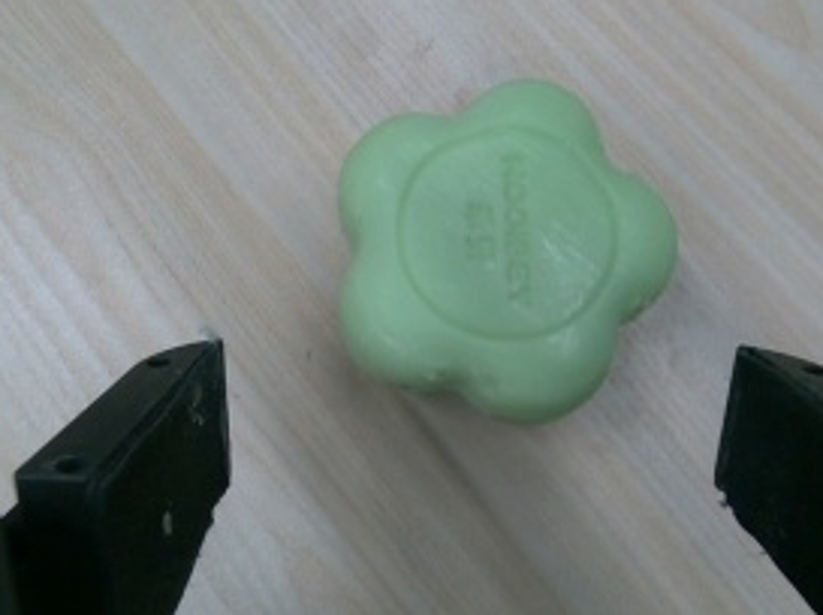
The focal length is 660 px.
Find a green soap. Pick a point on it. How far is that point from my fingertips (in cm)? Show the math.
Where the fingertips would meet: at (460, 366), depth ≈ 11.2 cm
Green soap: at (513, 239), depth ≈ 11.5 cm
Ahead = object depth − fingertip depth = 11.5 − 11.2 = 0.3 cm
Right of the fingertips ≈ 1.0 cm
Down from the fingertips ≈ -2.2 cm
Straight-line distance = √(ahead² + right² + down²) = √(0.3² + 1.0² + (-2.2)²) = 2.4 cm
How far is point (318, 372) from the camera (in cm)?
14.7
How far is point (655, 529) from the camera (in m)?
0.145
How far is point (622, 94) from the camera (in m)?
0.157
